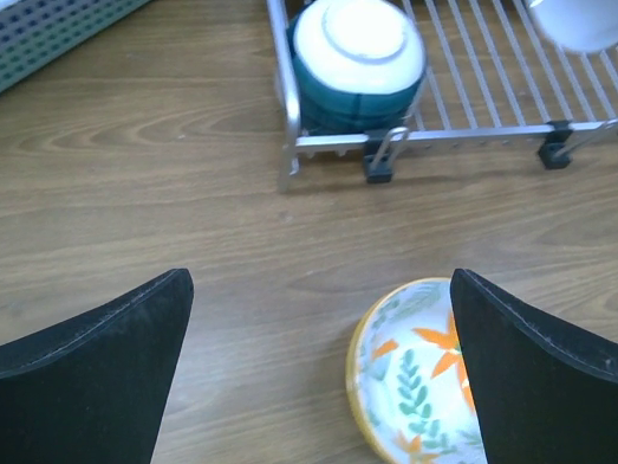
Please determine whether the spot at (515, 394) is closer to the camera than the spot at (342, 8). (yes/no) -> yes
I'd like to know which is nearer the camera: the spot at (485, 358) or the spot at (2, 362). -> The nearer one is the spot at (2, 362).
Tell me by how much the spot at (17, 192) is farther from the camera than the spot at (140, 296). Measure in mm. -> My estimate is 231 mm.
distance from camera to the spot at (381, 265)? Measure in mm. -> I'd say 363 mm.
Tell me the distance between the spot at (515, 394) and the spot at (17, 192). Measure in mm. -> Roughly 369 mm.
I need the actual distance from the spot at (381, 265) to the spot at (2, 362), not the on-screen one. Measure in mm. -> Straight line: 302 mm.
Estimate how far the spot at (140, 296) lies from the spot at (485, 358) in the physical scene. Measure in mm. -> Roughly 90 mm in a straight line.
